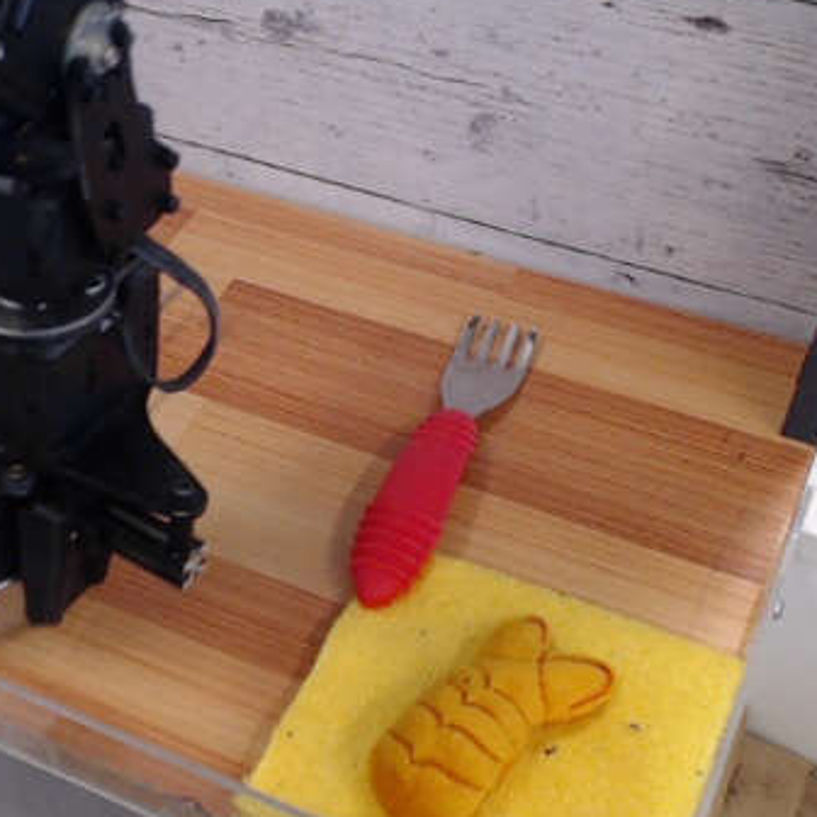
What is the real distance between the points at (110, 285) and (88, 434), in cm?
4.5
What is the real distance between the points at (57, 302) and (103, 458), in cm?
5.1
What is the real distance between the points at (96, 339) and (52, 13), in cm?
9.9
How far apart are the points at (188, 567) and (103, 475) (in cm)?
3.4
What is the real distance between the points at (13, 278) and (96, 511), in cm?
7.3
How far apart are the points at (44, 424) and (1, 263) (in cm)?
4.5
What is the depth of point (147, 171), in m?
0.336
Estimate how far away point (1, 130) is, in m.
0.335
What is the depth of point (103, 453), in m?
0.373
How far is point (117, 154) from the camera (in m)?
0.337
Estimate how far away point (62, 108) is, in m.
0.298
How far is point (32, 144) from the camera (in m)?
0.331
